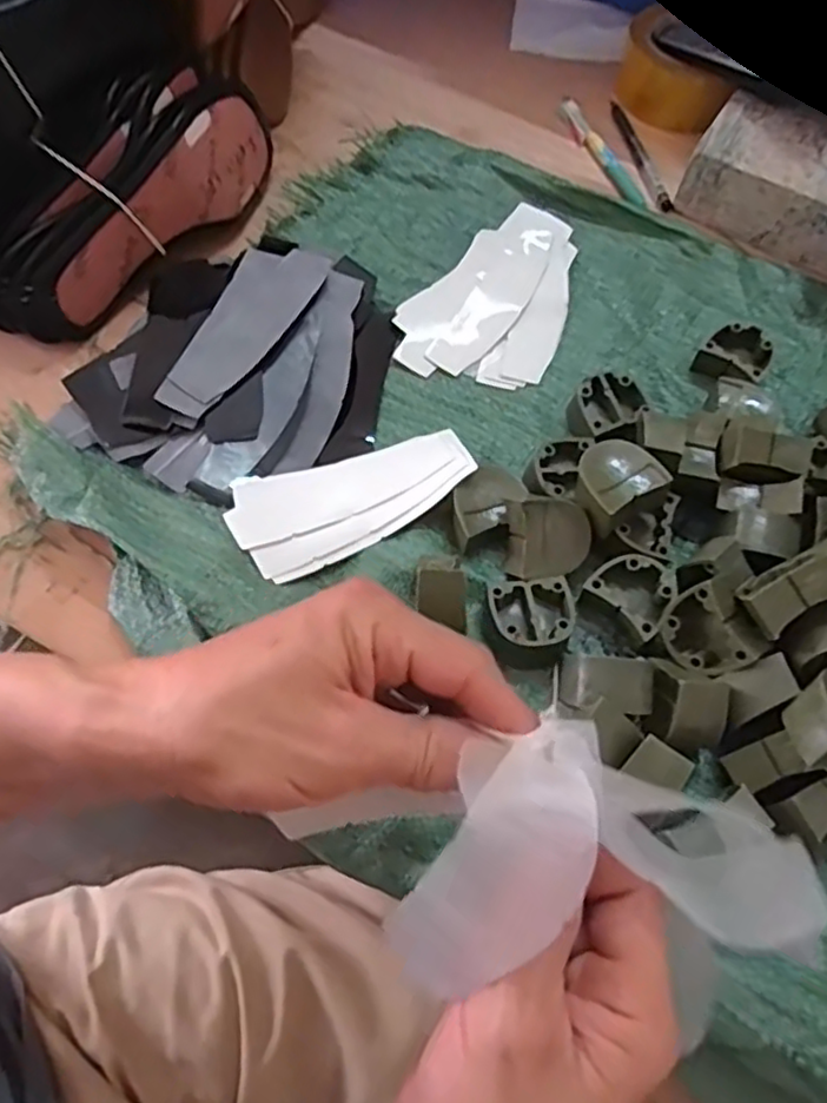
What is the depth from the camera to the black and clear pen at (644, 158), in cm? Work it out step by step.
Edges: (611, 102), (668, 213)
Physical size across the line of sight: about 9.9 cm
Size in the image = sqrt((668 - 611)^2 + (213 - 102)^2) = 125 px
Focal length: about 750 px
Depth = focal length * physical size / size in the image = 750 * 9.9 / 125 = 59.4 cm
